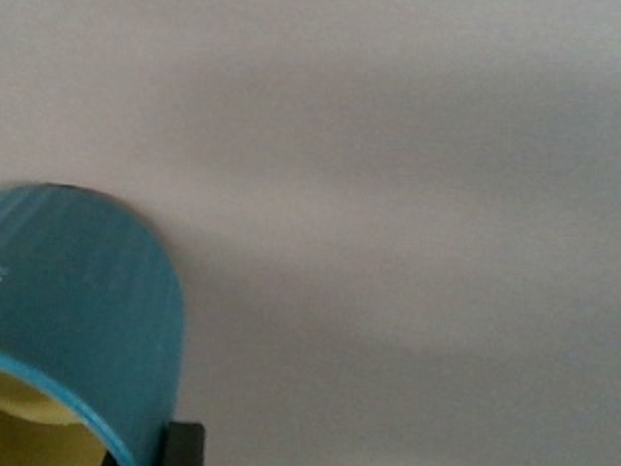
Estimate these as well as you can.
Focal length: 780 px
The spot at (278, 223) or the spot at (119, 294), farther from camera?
It's the spot at (278, 223).
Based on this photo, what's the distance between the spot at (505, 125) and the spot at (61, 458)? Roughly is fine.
My estimate is 151 millimetres.
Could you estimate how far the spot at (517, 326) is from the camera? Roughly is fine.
Depth: 241 millimetres.
